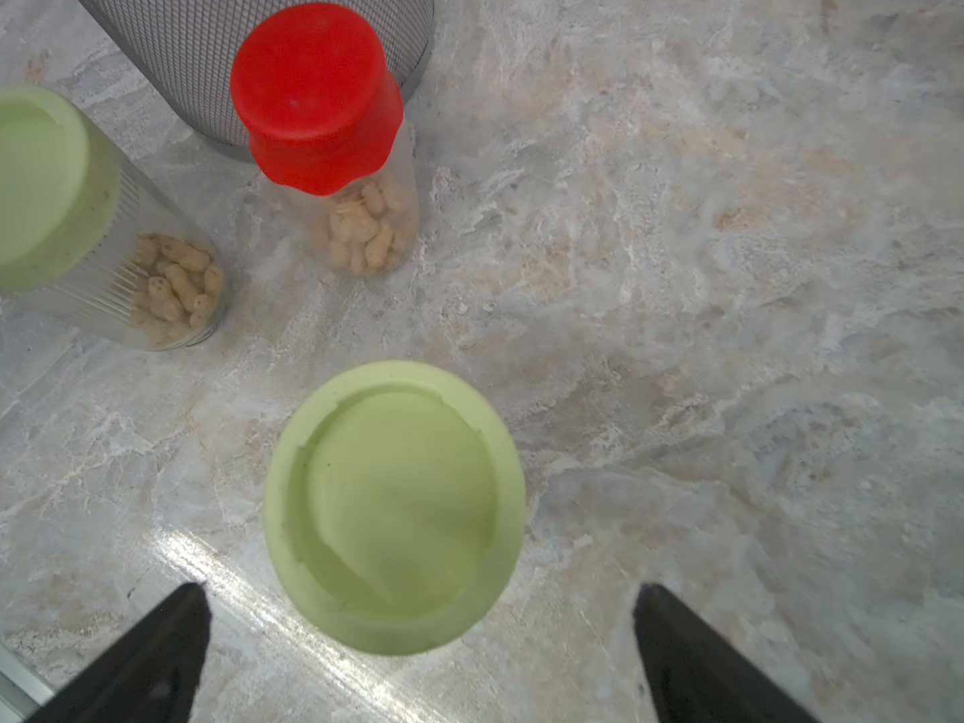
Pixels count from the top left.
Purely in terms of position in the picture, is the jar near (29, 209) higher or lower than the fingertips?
Higher.
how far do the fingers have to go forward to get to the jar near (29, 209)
11.9cm.
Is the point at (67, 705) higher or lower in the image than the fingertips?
Lower.
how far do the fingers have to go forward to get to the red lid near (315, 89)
14.5cm.
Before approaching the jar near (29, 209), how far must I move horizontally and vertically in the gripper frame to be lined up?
15.9cm left and 5.5cm up.
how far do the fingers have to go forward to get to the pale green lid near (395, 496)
4.4cm.
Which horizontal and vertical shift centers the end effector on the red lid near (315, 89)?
4.7cm left and 9.5cm up.
